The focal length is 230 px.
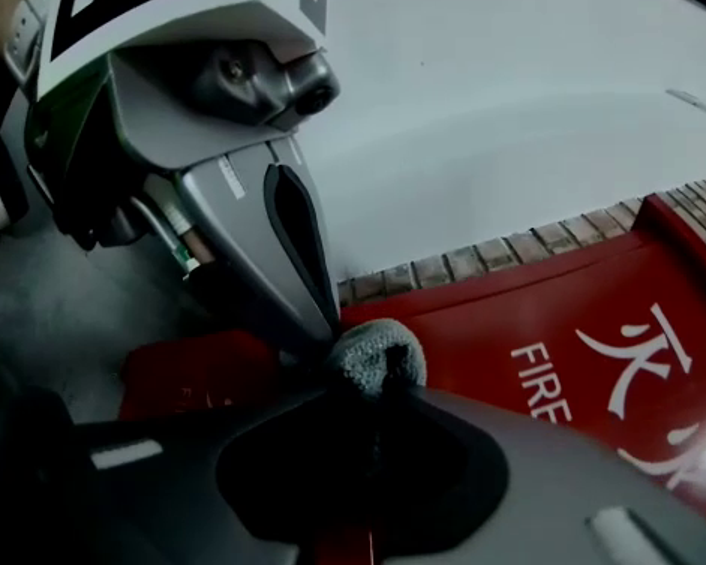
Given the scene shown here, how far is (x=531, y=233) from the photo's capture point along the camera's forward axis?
338 millimetres

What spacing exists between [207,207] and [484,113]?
478mm

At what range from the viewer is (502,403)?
0.270 feet

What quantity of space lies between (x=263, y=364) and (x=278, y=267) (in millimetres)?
88

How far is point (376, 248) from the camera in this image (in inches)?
15.51

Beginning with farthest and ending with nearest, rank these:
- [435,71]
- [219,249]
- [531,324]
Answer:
[435,71] → [531,324] → [219,249]

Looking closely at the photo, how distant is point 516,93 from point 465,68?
0.111m

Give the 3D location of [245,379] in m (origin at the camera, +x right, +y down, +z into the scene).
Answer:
(-0.076, 0.069, 0.148)

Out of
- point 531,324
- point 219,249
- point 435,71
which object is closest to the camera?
point 219,249

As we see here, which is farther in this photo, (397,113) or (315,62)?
(397,113)

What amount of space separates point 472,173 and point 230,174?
342 millimetres

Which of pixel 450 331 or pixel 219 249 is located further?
pixel 450 331

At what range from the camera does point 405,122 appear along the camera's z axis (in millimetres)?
357

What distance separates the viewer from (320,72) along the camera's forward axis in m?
0.078

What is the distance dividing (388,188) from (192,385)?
0.333 m

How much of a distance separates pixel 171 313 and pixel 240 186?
14.45 inches

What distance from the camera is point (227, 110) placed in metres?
0.061

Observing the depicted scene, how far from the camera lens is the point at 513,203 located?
316mm

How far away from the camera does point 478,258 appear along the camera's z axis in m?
0.357

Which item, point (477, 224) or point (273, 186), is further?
point (477, 224)

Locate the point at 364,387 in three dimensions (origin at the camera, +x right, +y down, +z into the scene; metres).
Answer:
(0.004, 0.037, 0.077)

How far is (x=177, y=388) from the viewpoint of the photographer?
0.550 feet

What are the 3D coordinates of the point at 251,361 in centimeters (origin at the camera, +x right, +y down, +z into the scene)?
(-7.4, 5.8, 15.6)
